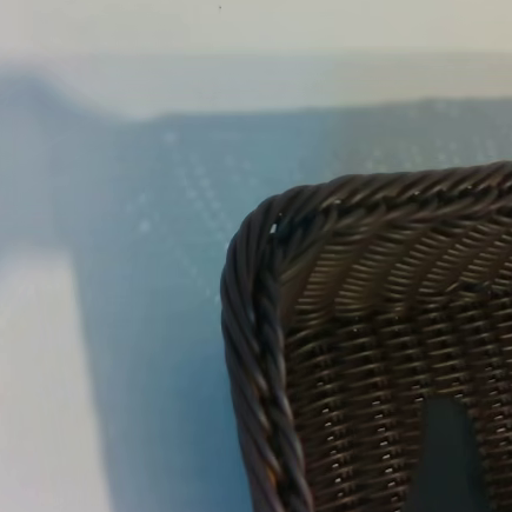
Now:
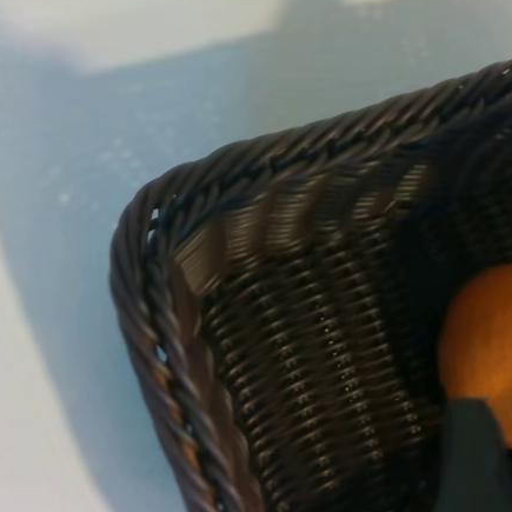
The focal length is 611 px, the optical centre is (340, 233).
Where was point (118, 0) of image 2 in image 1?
[227, 56]
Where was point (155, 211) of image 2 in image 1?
[274, 226]
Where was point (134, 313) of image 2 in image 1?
[242, 320]
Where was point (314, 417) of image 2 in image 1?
[355, 494]
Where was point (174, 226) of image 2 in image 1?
[292, 241]
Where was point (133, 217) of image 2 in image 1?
[256, 223]
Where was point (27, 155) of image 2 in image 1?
[119, 178]
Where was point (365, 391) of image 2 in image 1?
[407, 475]
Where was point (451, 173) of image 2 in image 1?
out of view
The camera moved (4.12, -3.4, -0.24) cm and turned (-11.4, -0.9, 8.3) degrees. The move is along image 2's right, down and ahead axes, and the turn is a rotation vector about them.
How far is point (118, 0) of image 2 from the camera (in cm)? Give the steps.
Same point in image 1: (227, 56)
Lens distortion: small
Without the rotation = (227, 56) rotated by (11.4, 0.9, -8.3) degrees = (193, -65)
Shift in x = 193 - 118 = 75 px
Pixels from centre = 193 - 340 = -147 px
Depth = (focal length * move right - pixels from centre * move ahead) / shift = (611 * 4.12 - (-147) * (-0.24)) / 75 = (2517.32 - 35.28) / 75 = 2482.04 / 75 = 33.1 cm
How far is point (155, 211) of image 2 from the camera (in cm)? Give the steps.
Same point in image 1: (274, 226)
Lens distortion: small
Without the rotation = (274, 226) rotated by (11.4, 0.9, -8.3) degrees = (273, 112)
Shift in x = 273 - 155 = 118 px
Pixels from centre = 273 - 340 = -67 px
Depth = (focal length * move right - pixels from centre * move ahead) / shift = (611 * 4.12 - (-67) * (-0.24)) / 118 = (2517.32 - 16.08) / 118 = 2501.24 / 118 = 21.2 cm
